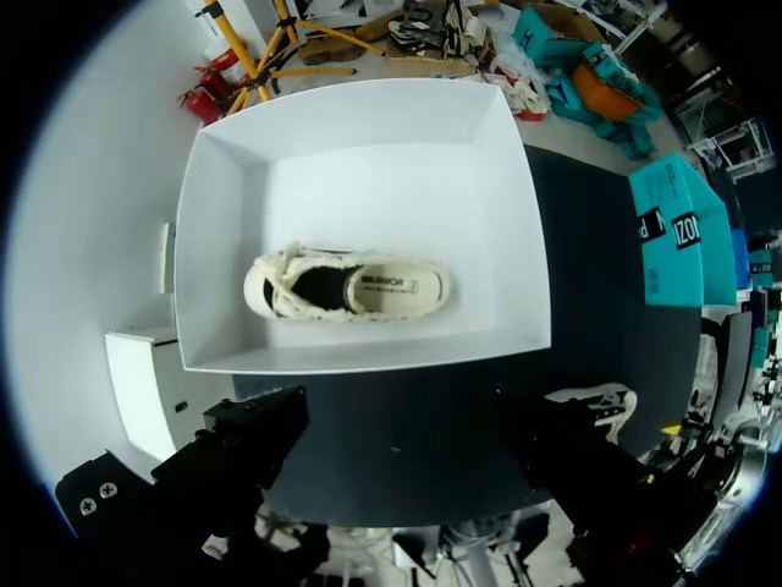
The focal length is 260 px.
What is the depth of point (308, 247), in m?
0.337
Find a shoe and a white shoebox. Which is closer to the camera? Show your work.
Shoe: at (297, 281), depth ≈ 28.5 cm
White shoebox: at (411, 168), depth ≈ 33.9 cm
Depths: 28.5 < 33.9
Closer: shoe
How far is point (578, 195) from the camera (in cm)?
34.9
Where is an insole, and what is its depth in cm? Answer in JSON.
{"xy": [395, 287], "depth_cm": 31.7}
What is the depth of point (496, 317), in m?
0.337
